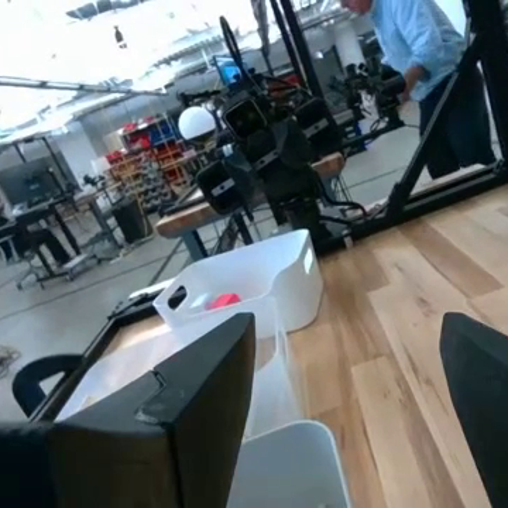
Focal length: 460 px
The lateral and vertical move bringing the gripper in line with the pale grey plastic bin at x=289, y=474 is 0.026 m left and 0.157 m down.
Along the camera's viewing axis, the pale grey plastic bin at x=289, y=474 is 0.270 m out.
